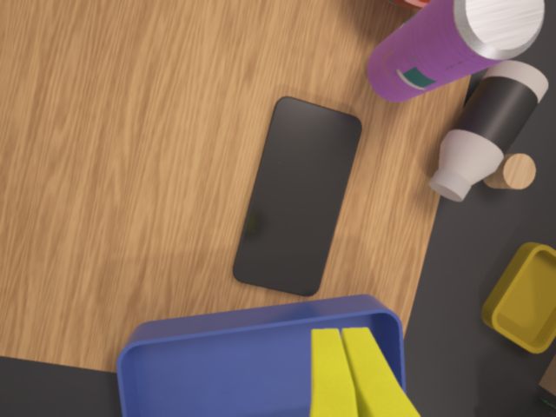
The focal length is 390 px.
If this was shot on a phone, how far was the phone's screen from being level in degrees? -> 9
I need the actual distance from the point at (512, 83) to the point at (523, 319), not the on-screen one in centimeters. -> 22.0
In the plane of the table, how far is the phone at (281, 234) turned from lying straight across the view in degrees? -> 75
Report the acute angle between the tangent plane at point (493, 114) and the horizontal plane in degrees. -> 30
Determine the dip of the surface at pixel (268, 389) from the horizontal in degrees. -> 0
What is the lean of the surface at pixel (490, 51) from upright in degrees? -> 46
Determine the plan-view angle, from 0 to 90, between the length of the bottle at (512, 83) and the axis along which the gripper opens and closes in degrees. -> 55
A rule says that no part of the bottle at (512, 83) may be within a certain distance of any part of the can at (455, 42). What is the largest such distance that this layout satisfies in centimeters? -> 3.6
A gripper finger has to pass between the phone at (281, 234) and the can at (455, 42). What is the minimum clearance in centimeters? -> 2.7
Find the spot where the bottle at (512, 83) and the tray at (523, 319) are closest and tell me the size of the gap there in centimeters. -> 8.8
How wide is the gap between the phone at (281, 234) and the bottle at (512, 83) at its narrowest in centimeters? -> 6.6
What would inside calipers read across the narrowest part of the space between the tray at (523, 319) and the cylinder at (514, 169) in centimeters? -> 6.0
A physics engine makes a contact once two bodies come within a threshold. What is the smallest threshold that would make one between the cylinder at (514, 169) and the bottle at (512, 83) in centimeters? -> 0.6
